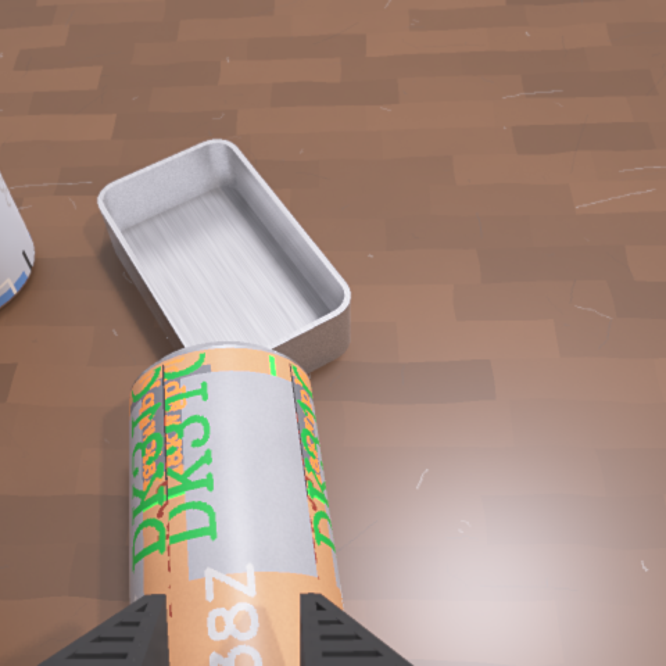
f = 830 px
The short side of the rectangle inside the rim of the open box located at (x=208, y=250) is 0.051 meters.
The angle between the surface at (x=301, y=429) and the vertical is 33°.
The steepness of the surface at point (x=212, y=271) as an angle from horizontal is 0°.
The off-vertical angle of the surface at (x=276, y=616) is 65°.
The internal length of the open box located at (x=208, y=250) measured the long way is 0.090 meters.
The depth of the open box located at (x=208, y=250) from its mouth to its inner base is 0.023 meters.
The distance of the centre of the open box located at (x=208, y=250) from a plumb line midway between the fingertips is 0.141 meters.
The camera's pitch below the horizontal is 56°.
